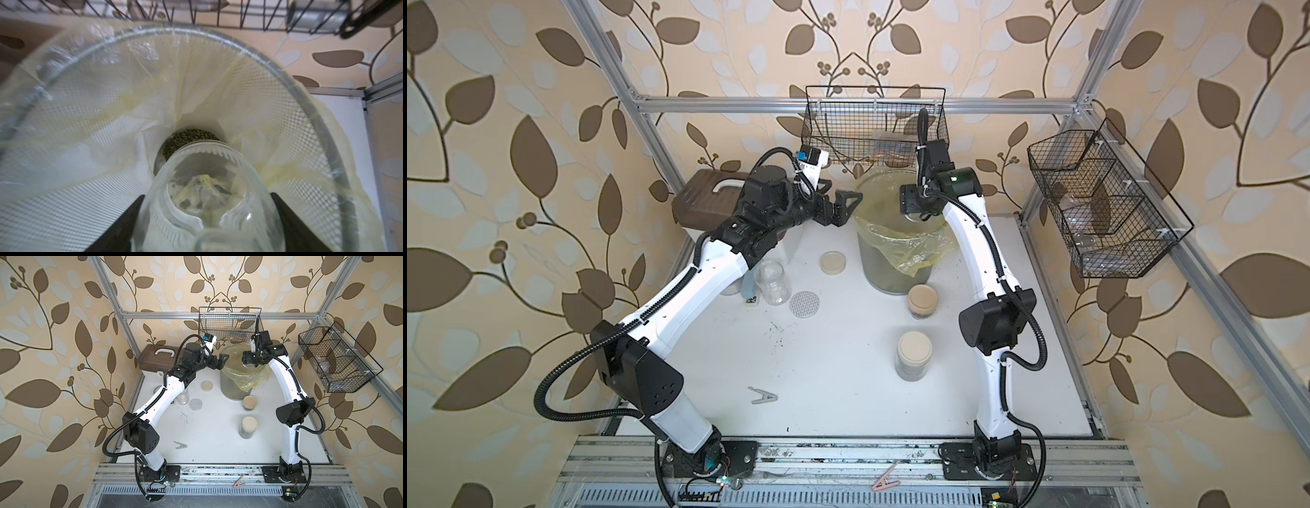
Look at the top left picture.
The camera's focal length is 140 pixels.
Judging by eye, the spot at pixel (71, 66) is 13.3 cm from the camera.
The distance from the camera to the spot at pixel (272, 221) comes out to 7.8 cm.
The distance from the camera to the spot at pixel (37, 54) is 12.0 cm.
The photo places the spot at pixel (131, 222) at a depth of 7.7 cm.
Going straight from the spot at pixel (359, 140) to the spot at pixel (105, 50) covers 56.5 cm.
